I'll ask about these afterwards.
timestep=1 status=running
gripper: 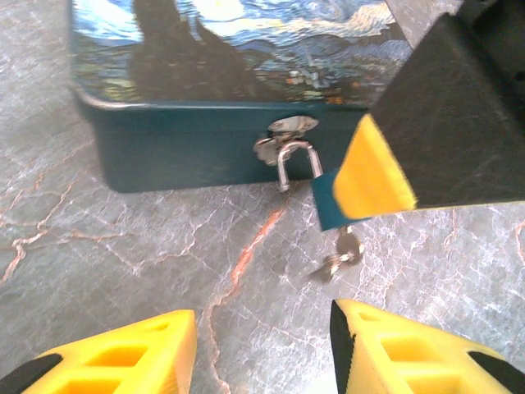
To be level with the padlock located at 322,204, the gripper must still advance 5.8 cm.
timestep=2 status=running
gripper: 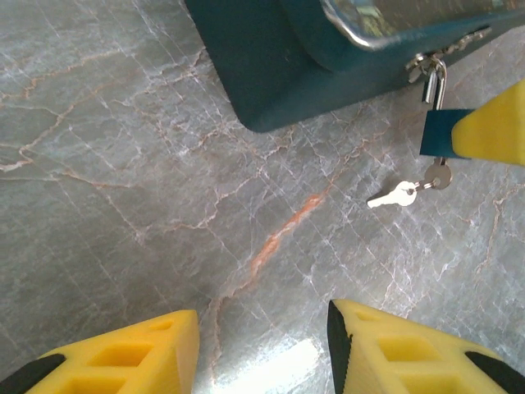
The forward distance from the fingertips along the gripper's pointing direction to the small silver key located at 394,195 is 9.5 cm.
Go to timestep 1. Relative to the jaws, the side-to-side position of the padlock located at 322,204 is 2.6 cm to the right.
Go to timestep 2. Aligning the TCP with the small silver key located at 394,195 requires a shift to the right.
